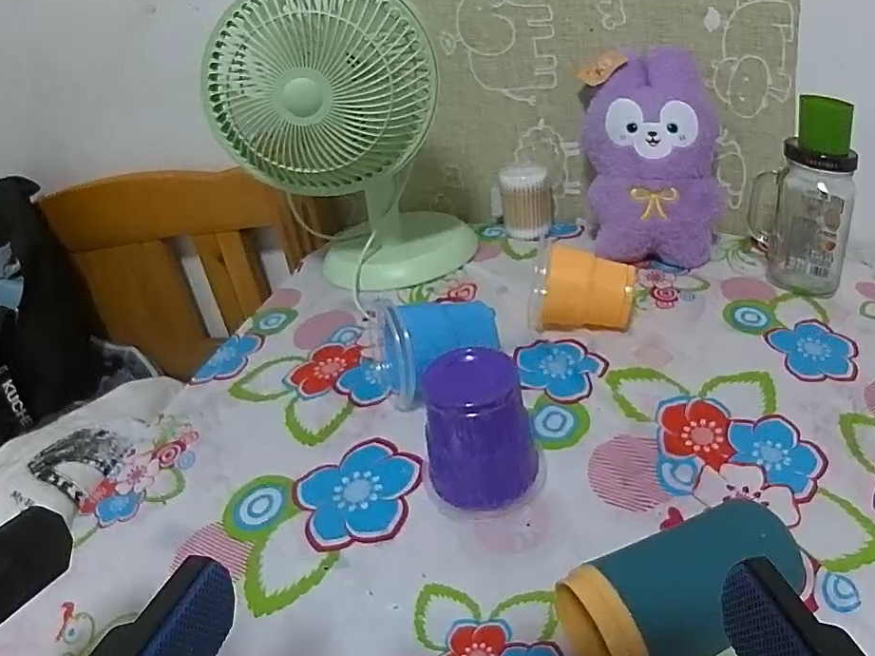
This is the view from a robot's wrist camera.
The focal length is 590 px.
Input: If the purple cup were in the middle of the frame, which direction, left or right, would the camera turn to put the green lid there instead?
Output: Right
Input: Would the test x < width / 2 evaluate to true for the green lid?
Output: No
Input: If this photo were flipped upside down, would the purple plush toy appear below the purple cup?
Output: Yes
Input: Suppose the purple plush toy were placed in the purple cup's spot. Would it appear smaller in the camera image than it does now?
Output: No
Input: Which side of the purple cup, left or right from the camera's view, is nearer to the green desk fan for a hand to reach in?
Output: Left
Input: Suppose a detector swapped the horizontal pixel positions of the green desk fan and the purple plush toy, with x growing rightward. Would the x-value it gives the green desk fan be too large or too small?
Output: Too large
